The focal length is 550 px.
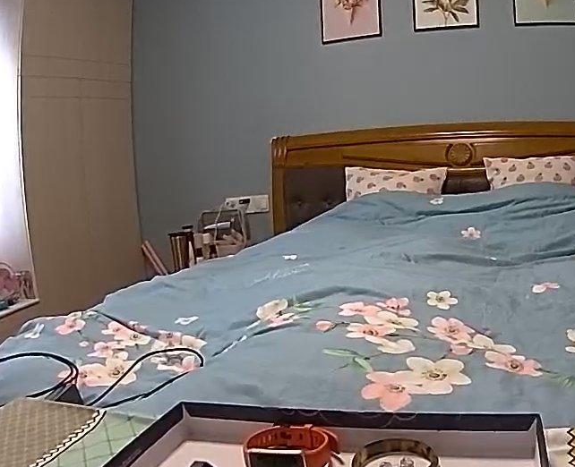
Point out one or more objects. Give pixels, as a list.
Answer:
- brownish bangle (394,461)
- orange smartwatch (293,451)

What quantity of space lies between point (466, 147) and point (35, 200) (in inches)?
80.20

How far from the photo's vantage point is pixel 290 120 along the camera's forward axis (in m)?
2.72

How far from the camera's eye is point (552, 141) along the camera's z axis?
210.2 centimetres

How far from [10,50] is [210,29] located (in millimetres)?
1085

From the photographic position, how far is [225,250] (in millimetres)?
2768

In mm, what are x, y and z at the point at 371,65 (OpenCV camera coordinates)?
(358, -796, 2503)

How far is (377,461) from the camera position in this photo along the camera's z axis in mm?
381

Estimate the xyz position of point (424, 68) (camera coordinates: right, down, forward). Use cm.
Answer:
(58.9, -76.8, 239.2)

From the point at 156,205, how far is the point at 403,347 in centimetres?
259.4

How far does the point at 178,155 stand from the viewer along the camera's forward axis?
304.0cm

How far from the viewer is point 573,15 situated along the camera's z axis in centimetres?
206.5

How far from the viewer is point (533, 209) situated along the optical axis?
6.076ft

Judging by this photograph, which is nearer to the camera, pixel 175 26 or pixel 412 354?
pixel 412 354

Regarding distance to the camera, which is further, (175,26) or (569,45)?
(175,26)

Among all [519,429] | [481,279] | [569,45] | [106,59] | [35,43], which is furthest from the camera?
[106,59]

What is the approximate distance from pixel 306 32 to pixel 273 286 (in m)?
1.78

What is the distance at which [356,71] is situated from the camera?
8.323 feet
